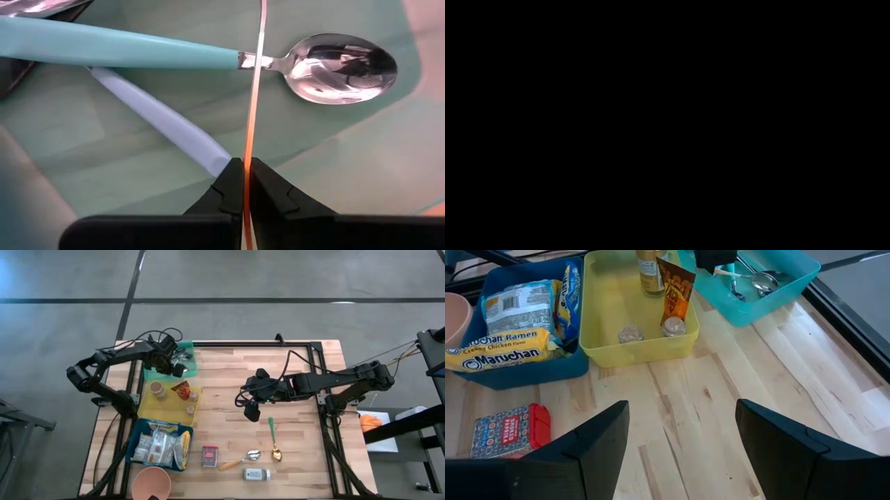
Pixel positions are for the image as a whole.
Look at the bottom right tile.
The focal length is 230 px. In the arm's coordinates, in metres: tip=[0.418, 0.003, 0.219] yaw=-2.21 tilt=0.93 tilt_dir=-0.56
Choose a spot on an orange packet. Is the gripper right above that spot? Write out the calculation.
Orange packet: pixel (676, 286)
Going straight down, the gripper lands at: (691, 477)
Error right in the image ≈ -0.009 m
Error up in the image ≈ 0.261 m
Image right, in the arm's axes = (cos(yaw), sin(yaw)) = (cos(-2.21), sin(-2.21)) = (-0.597, -0.803)
Image up, in the arm's axes = (-sin(yaw), cos(yaw)) = (0.803, -0.597)
Move = error right * image right + error up * image up = -0.009 * (-0.597, -0.803) + 0.261 * (0.803, -0.597) = (0.215, -0.149) m
Goal = tip + move = (0.418, 0.003) + (0.215, -0.149) = (0.633, -0.146) m
Length of the move = sqrt(0.215^2 + (-0.149)^2) = 0.262 m
Lined up (within 0.02 m)? 0.262 >= 0.02, so no
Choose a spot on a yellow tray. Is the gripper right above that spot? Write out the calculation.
Yellow tray: pixel (605, 313)
Going straight down, the gripper lands at: (691, 477)
Error right in the image ≈ -0.160 m
Error up in the image ≈ 0.307 m
Image right, in the arm's axes = (cos(yaw), sin(yaw)) = (cos(-2.21), sin(-2.21)) = (-0.597, -0.803)
Image up, in the arm's axes = (-sin(yaw), cos(yaw)) = (0.803, -0.597)
Move = error right * image right + error up * image up = -0.160 * (-0.597, -0.803) + 0.307 * (0.803, -0.597) = (0.342, -0.055) m
Goal = tip + move = (0.418, 0.003) + (0.342, -0.055) = (0.760, -0.052) m
Length of the move = sqrt(0.342^2 + (-0.055)^2) = 0.346 m
Lined up (within 0.02 m)? 0.346 >= 0.02, so no
